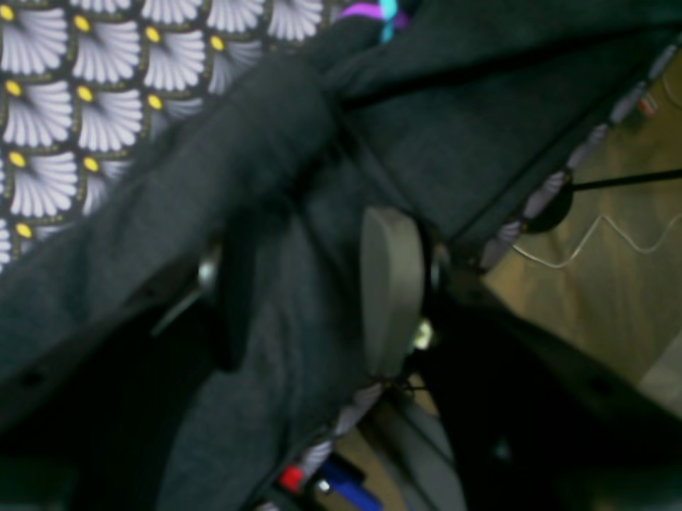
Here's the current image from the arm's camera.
<question>How far away does the point at 50,158 sit from the point where this was shot? Tell me briefly.</question>
<answer>The depth is 5.8 inches.</answer>
<question>Which is closer to where the photo was taken from, the point at 354,130 or the point at 603,82? Tell me briefly.</question>
<answer>The point at 354,130, I think.</answer>
<question>Please verify whether the lens is less than 3 inches from the point at 30,50. Write 1 for yes and 0 for no.</question>
<answer>0</answer>
<question>For this image, determine the depth of the point at 614,150. Tell me briefly.</question>
<answer>Maybe 43.7 inches.</answer>
<question>Please determine how far apart the point at 50,158 and the point at 354,130 are. Tell me briefly.</question>
<answer>About 4.9 inches, straight-line.</answer>
<question>What's the camera's distance to the point at 74,272? Tell me briefly.</question>
<answer>I'd say 5.8 inches.</answer>
<question>What is the Euclidean distance between the point at 256,84 and the point at 603,82? Tell me briefly.</question>
<answer>6.7 inches</answer>
